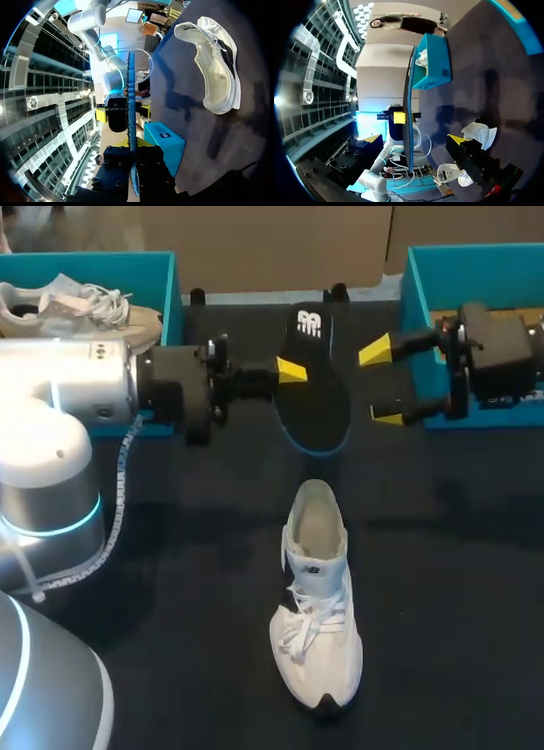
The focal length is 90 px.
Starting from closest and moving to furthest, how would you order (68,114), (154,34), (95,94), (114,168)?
(114,168) < (154,34) < (95,94) < (68,114)

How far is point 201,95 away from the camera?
0.860 ft

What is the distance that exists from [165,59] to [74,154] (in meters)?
5.927

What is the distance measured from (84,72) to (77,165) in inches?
240.70

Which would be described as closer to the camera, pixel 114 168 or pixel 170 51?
pixel 114 168

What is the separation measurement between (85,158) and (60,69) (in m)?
5.830

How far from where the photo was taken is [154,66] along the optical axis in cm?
76.1

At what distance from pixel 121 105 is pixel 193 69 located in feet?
1.047

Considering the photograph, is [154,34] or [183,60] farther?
[154,34]

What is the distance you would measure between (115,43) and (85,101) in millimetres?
5602

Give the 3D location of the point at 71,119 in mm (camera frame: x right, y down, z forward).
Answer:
(-3845, 1026, 4425)

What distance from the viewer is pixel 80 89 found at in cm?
559.6

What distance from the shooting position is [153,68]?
2.731 ft

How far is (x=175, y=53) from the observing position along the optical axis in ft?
1.306

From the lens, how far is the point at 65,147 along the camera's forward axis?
132.44 inches

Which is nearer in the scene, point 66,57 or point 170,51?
point 170,51

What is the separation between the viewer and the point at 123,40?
65.60 inches

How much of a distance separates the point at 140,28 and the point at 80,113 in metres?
6.097

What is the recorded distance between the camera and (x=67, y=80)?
13.771 feet

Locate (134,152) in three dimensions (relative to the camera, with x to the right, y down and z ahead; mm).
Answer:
(0, 49, 78)

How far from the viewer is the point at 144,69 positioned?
2013mm

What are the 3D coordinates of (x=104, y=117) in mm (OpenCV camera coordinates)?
(-59, 29, 165)

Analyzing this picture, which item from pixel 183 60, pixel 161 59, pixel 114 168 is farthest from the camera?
pixel 161 59
